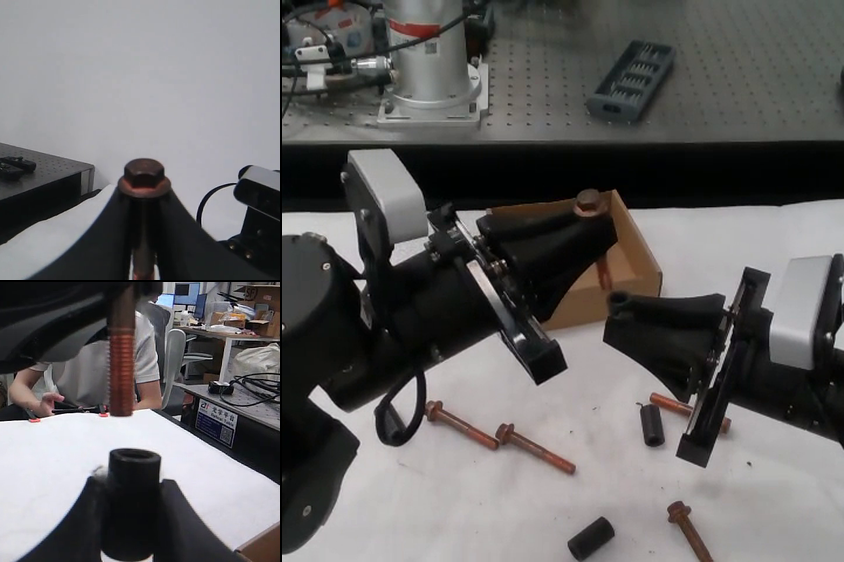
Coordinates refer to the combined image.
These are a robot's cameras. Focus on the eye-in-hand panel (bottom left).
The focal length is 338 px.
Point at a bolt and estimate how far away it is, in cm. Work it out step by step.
Location: (122, 367)
Edge pixels: (121, 416), (122, 293)
Size in pixels = sqrt((122 - 121)**2 + (416 - 293)**2) = 123 px
Real size ~ 3.9 cm
Depth = focal length * real size / size in pixels = 338 * 3.9 / 123 = 10.7 cm
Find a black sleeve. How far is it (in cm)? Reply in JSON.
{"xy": [130, 500], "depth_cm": 10.7}
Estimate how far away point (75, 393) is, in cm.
100.2
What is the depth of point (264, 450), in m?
0.575
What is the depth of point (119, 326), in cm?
10.7
